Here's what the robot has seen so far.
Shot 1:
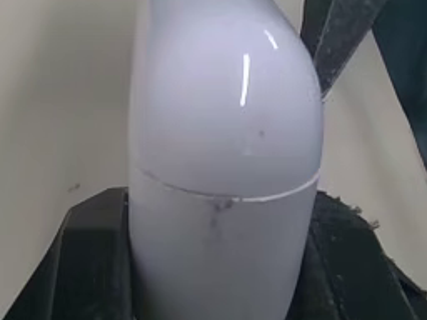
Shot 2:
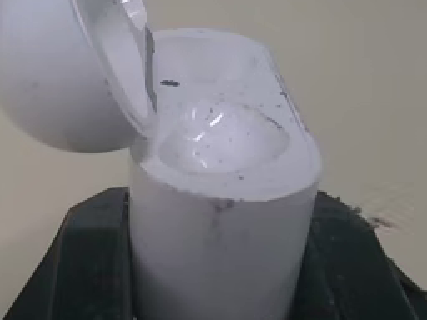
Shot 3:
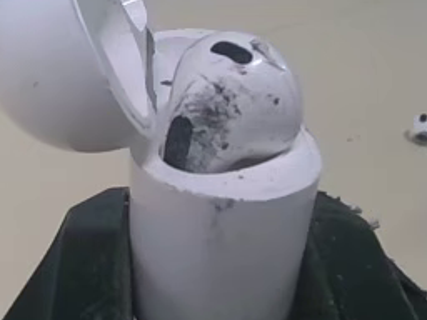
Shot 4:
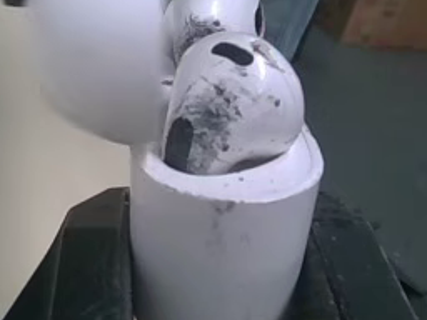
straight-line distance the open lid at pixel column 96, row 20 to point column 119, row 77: 7 millimeters.
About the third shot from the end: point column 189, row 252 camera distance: 68 millimeters.
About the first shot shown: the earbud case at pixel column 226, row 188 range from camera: 64 millimeters.
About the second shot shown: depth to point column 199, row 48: 84 millimeters.
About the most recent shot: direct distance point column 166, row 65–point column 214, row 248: 22 millimeters.
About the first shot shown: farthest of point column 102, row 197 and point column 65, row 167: Point column 65, row 167.
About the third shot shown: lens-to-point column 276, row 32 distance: 489 millimeters.
